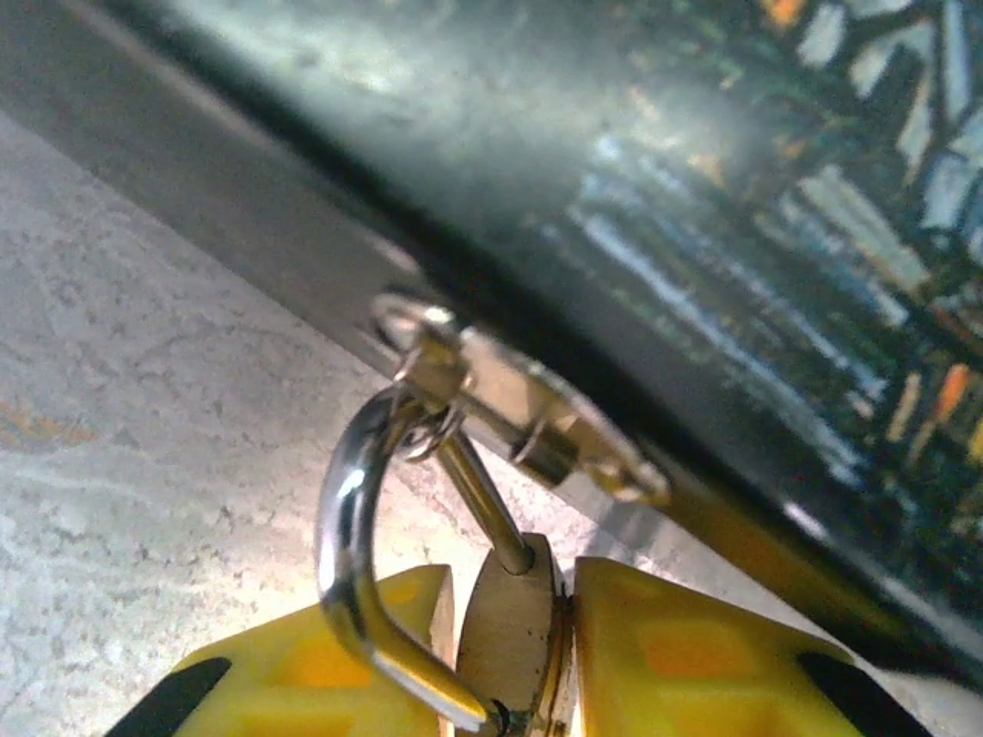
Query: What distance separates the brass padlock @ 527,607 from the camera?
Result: 3.5 inches
